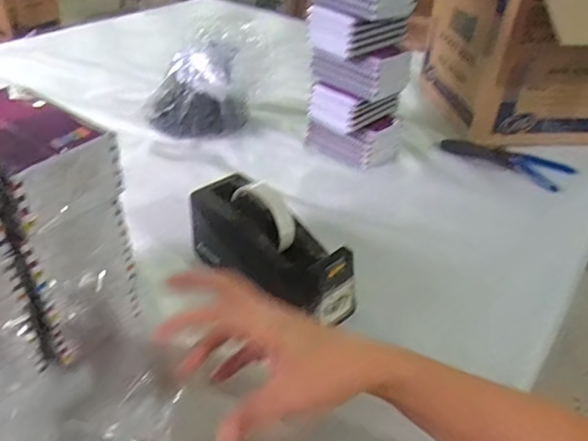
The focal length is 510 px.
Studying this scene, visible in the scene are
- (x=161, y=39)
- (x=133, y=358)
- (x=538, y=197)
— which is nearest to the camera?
(x=133, y=358)

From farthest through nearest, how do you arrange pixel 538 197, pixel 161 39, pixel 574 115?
pixel 161 39, pixel 574 115, pixel 538 197

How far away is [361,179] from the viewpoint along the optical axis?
2.557 feet

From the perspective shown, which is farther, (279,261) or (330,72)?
(330,72)

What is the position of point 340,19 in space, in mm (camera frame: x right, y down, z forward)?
(64, -277, 701)

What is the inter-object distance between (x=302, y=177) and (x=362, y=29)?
22.4 cm

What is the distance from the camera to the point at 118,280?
0.493m

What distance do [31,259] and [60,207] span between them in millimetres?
46

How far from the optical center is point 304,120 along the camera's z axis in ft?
2.835

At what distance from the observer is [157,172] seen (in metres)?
0.770

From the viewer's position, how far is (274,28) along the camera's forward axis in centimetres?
136.8

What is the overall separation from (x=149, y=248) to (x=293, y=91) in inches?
33.73

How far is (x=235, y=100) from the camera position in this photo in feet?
2.706

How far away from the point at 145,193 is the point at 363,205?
32.4 cm

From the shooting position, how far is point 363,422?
0.465 meters

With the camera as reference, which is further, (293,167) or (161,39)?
(161,39)

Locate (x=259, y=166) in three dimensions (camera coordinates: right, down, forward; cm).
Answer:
(-5.4, -8.4, 79.5)

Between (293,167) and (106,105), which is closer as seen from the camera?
(293,167)

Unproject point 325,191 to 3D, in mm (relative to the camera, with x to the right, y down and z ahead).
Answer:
(47, -43, 754)

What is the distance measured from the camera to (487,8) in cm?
80.6

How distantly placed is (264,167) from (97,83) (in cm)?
51.5

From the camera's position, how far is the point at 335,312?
0.524m

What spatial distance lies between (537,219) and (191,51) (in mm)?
580
